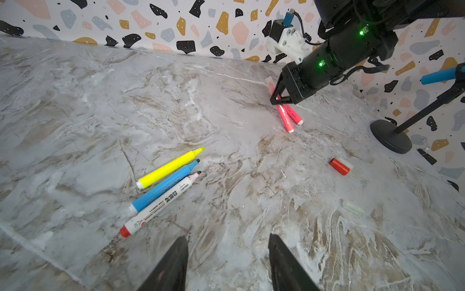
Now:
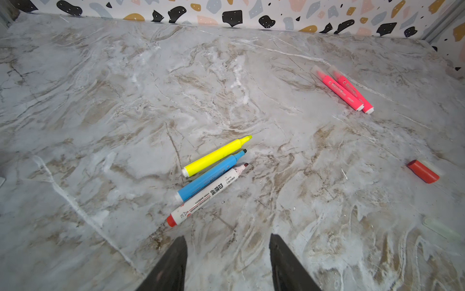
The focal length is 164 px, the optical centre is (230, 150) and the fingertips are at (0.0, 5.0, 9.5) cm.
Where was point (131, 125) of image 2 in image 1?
[81, 144]
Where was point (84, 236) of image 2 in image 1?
[21, 262]
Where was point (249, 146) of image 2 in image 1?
[202, 157]
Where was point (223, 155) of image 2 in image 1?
[178, 166]
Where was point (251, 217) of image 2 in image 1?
[204, 219]
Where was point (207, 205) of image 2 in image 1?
[163, 213]
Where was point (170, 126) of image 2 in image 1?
[124, 142]
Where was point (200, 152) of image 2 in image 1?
[155, 165]
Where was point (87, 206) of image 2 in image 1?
[25, 230]
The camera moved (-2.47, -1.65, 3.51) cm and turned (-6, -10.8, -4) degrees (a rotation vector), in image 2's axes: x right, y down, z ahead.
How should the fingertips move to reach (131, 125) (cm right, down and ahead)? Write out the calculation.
In image 1: (81, 144)
Lens distortion: small
Without the rotation = (81, 144) rotated by (6, 10.8, 4) degrees = (130, 120)
Shift in y = 120 - 125 = -5 px, too small to triangulate
Depth by eye: about 26.5 cm
Right of the camera: about -16.0 cm
Down from the camera: about -3.8 cm
From the fingertips = (right, down, depth) - fingertips = (-16.0, -3.8, 26.5) - (0.0, 5.0, 9.5) = (-16.0, -8.8, 17.0) cm
Between the fingers? no
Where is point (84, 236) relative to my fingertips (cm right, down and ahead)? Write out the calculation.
In image 1: (21, 262)
Lens distortion: small
Without the rotation = (21, 262) rotated by (6, 10.8, 4) degrees = (90, 211)
Shift in y = 211 - 236 = -25 px
Pixels from centre = 211 - 150 = 61 px
Depth = (focal length * move down - pixels from centre * move ahead) / shift = (164 * (-1.65) - 61 * 3.51) / (-25) = (-270.6 - 214.11) / (-25) = -484.71 / (-25) = 19.4 cm
Right of the camera: about -17.4 cm
Down from the camera: about 9.4 cm
From the fingertips = (right, down, depth) - fingertips = (-17.4, 9.4, 19.4) - (0.0, 5.0, 9.5) = (-17.4, 4.4, 9.9) cm
Between the fingers? no
